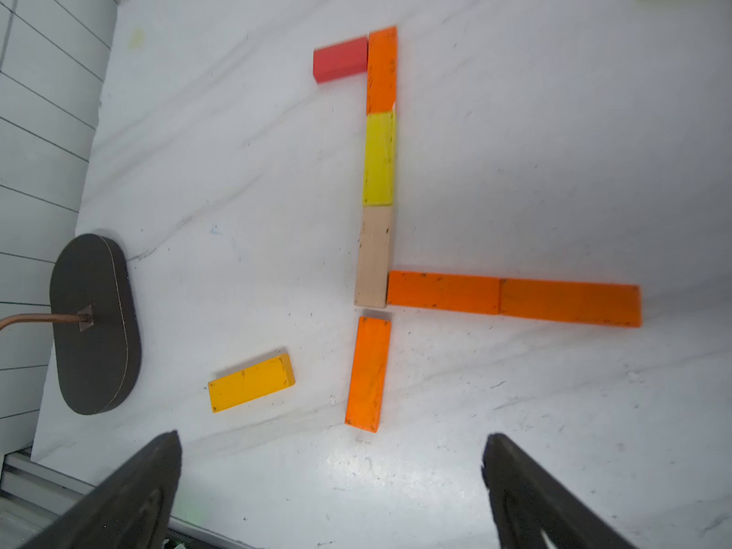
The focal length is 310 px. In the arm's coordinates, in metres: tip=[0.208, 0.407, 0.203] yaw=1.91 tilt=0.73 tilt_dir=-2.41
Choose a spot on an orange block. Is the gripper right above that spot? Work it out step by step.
Orange block: at (368, 373)
Spot straight below the gripper: (403, 379)
Gap right in the picture ≈ -0.029 m
Gap up in the picture ≈ 0.005 m
Picture right, in the arm's axes = (cos(yaw), sin(yaw)) = (cos(1.91), sin(1.91)) = (-0.333, 0.943)
Picture up, in the arm's axes = (-sin(yaw), cos(yaw)) = (-0.943, -0.333)
Move = gap right × picture right + gap up × picture up = -0.029 × (-0.333, 0.943) + 0.005 × (-0.943, -0.333) = (0.005, -0.029) m
Goal = tip + move = (0.208, 0.407) + (0.005, -0.029) = (0.213, 0.378) m
Distance to move = √(0.005² + (-0.029)²) = 0.029 m
Lined up (within 0.02 m)? 0.029 ≥ 0.02, so no
